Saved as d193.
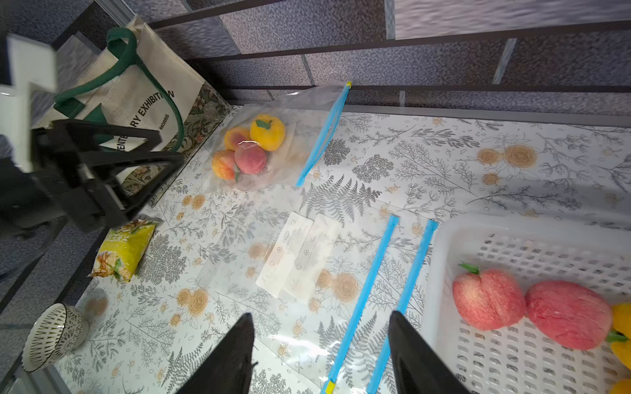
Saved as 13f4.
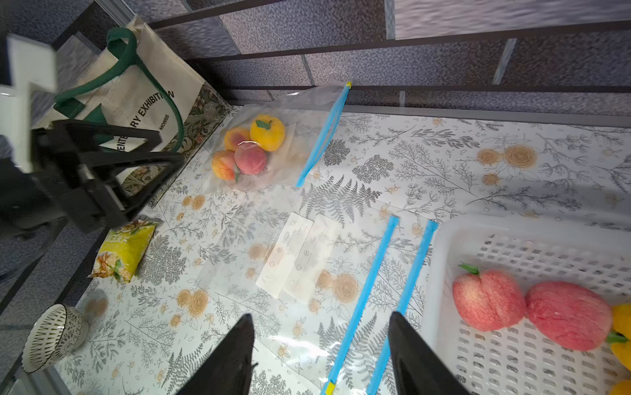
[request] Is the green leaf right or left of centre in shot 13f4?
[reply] Right
